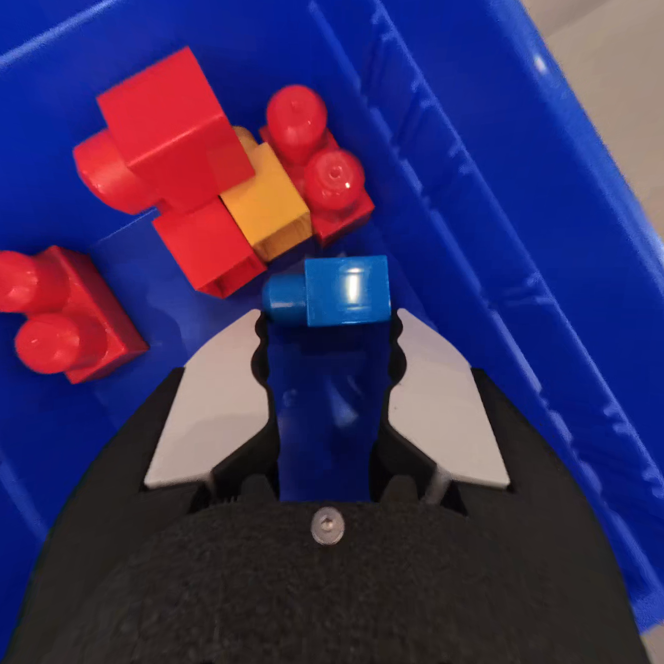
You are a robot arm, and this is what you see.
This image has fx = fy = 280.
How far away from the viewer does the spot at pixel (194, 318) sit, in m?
Depth: 0.157 meters.
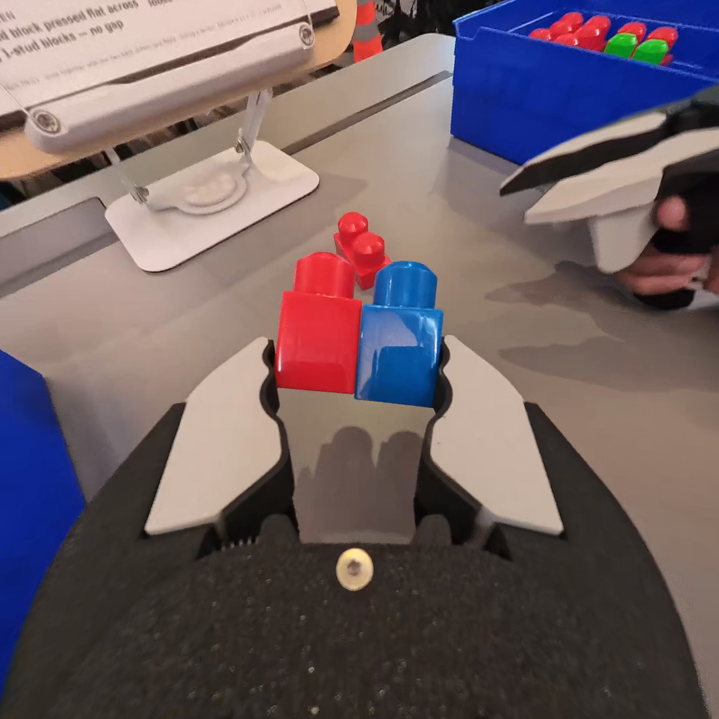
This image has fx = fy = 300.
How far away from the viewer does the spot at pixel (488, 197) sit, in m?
Depth: 0.326 meters.
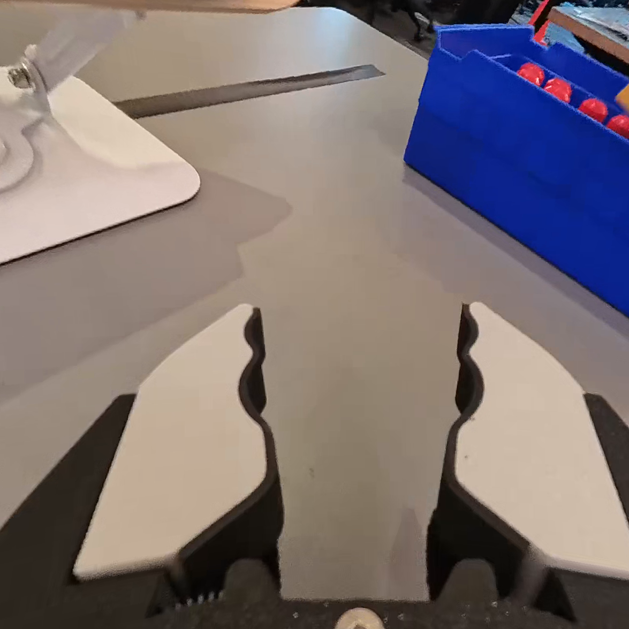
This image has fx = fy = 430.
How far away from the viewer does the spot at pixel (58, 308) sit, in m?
Depth: 0.213 meters.
